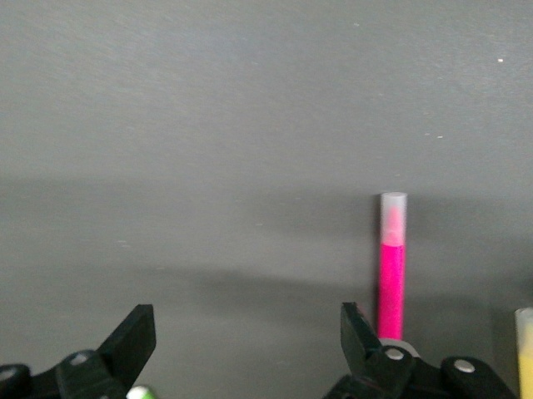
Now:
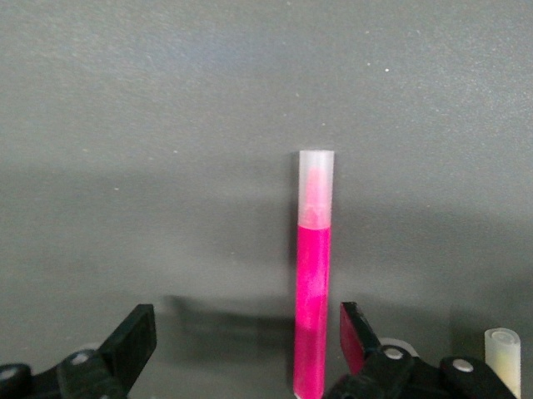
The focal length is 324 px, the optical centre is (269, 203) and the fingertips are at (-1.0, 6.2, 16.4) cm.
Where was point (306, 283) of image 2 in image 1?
[387, 282]
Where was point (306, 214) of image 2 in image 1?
[387, 236]
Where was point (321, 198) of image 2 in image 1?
[398, 226]
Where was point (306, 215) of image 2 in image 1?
[388, 237]
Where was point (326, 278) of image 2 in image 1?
[403, 277]
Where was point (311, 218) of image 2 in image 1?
[391, 238]
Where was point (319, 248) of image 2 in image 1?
[397, 259]
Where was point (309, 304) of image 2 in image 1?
[392, 296]
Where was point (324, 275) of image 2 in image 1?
[401, 276]
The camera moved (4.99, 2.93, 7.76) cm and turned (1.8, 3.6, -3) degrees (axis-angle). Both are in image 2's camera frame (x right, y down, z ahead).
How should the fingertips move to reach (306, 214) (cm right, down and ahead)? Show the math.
In image 1: (387, 236)
Lens distortion: small
With the camera's turn undone = (387, 236) rotated by (-1.8, -3.6, 3) degrees = (363, 251)
Parallax in x = 363 - 306 = 57 px
Pixels from centre = 363 - 269 = 94 px
Depth = (focal length × move right - pixels from centre × move ahead) / parallax = (324 × 4.99 - 94 × 7.76) / 57 = (1616.76 - 729.44) / 57 = 887.32 / 57 = 15.6 cm
Right of the camera = (x - centre x) × depth / focal length = (306 - 269) × 15.6 / 324 = 1.8 cm
Down from the camera = (y - centre y) × depth / focal length = (214 - 203) × 15.6 / 324 = 0.5 cm
From the fingertips = (right, down, depth) - fingertips = (1.8, 0.5, 15.6) - (-1.0, 6.2, 16.4) = (2.8, -5.7, -0.8) cm
Between the fingers? no
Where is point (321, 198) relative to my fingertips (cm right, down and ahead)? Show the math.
In image 1: (398, 226)
Lens distortion: small
With the camera's turn undone = (398, 226) rotated by (-1.8, -3.6, 3) degrees = (374, 242)
Parallax in x = 374 - 321 = 53 px
Pixels from centre = 374 - 269 = 105 px
Depth = (focal length × move right - pixels from centre × move ahead) / parallax = (324 × 4.99 - 105 × 7.76) / 53 = (1616.76 - 814.8) / 53 = 801.96 / 53 = 15.1 cm
Right of the camera = (x - centre x) × depth / focal length = (321 - 269) × 15.1 / 324 = 2.4 cm
Down from the camera = (y - centre y) × depth / focal length = (198 - 203) × 15.1 / 324 = -0.2 cm
From the fingertips = (right, down, depth) - fingertips = (2.4, -0.2, 15.1) - (-1.0, 6.2, 16.4) = (3.4, -6.4, -1.3) cm
Between the fingers? no
